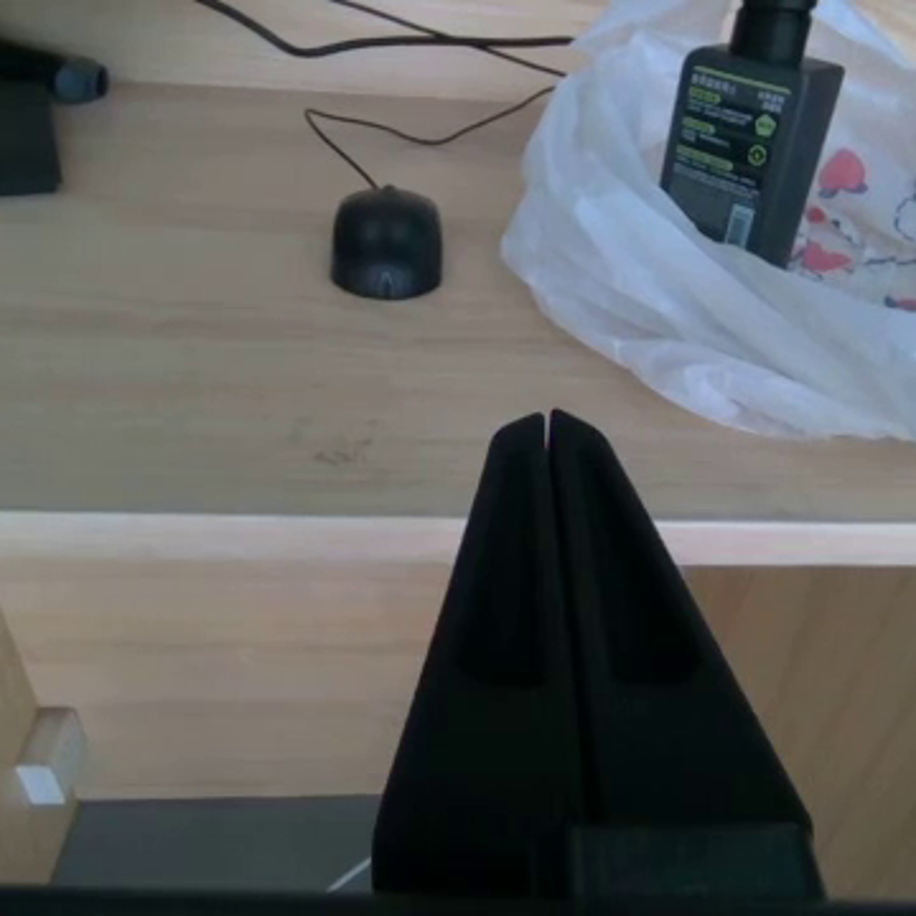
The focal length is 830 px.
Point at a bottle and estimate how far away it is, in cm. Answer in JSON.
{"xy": [744, 141], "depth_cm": 34.3}
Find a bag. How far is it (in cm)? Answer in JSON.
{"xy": [871, 255], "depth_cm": 41.8}
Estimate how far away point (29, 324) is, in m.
0.31
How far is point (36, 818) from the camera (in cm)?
93.2
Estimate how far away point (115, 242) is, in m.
0.37
